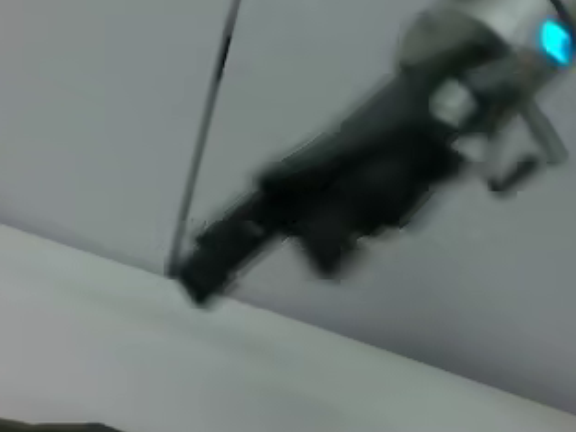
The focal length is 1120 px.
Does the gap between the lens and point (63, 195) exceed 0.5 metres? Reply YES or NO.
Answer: YES
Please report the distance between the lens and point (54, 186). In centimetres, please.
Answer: Estimated at 81.3 centimetres.
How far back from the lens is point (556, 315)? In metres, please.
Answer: Around 0.770 metres.
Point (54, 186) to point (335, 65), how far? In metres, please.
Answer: That's roughly 0.227 metres.
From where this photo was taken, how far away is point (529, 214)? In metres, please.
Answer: It's about 0.756 metres away.
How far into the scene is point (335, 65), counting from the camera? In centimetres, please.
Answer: I'd say 75.2 centimetres.
